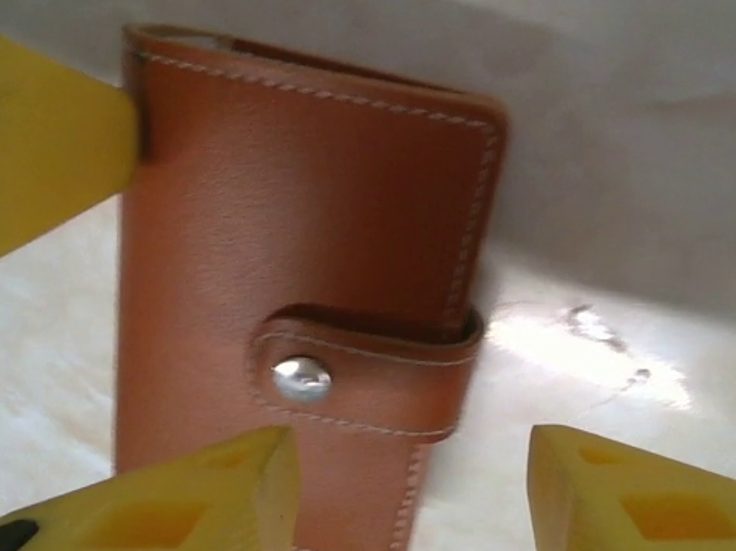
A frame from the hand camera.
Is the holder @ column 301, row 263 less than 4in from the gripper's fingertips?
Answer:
Yep
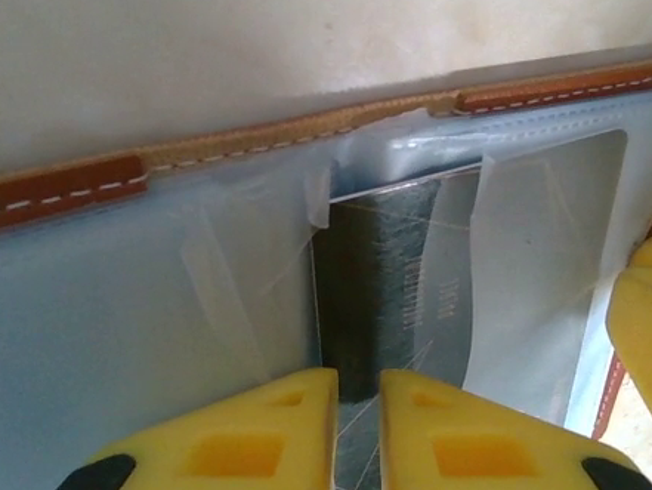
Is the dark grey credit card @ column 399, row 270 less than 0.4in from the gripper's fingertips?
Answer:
Nope
